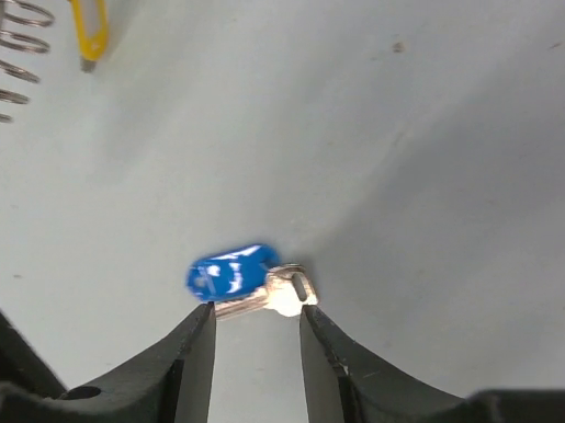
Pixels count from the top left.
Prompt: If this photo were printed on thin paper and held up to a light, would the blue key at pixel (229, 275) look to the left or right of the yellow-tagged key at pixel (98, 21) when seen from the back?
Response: Left.

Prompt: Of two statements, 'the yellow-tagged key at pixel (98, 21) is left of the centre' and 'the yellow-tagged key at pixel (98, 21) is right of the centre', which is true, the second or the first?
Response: The first.

